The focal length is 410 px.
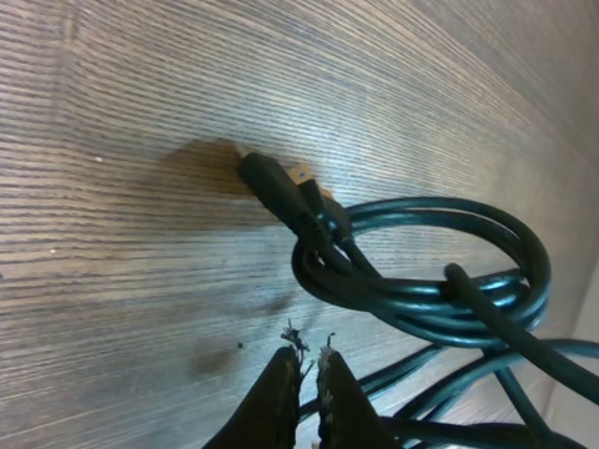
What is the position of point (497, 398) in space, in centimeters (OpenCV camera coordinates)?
(27.1, 23.9, 54.1)

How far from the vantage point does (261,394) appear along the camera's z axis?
69mm

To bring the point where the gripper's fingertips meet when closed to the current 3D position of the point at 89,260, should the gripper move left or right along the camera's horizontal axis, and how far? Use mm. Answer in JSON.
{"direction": "left", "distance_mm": 74}

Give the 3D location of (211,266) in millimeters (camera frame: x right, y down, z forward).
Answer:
(-37, 18, 173)

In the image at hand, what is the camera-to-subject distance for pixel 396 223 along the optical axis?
231 millimetres

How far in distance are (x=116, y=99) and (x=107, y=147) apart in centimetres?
1.6

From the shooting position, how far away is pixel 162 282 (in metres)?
0.160

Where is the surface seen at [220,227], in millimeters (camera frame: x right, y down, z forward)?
(-33, 1, 171)

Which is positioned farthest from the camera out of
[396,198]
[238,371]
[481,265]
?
[481,265]

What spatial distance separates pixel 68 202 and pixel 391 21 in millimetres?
173

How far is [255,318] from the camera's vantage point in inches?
7.80

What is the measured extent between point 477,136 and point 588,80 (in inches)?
9.79

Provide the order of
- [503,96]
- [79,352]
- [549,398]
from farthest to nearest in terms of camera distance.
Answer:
1. [549,398]
2. [503,96]
3. [79,352]

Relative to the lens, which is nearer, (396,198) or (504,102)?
(396,198)

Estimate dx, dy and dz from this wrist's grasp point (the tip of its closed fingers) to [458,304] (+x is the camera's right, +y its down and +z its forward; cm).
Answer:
(5.0, -0.8, 3.5)

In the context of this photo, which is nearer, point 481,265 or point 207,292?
point 207,292

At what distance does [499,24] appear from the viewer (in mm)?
279

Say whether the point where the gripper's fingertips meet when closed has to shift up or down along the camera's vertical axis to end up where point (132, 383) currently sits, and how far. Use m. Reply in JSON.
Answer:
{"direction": "down", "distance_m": 0.029}

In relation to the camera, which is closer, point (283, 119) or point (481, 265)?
point (283, 119)

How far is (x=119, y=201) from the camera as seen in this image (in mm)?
141

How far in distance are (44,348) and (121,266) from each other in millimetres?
36

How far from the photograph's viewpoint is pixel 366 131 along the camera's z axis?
0.216 metres

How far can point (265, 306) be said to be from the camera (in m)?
0.200

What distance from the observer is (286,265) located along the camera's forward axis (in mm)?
202

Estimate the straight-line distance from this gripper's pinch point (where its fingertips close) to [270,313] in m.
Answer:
0.110

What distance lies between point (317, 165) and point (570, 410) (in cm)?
87.2

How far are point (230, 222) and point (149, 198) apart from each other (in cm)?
3.7
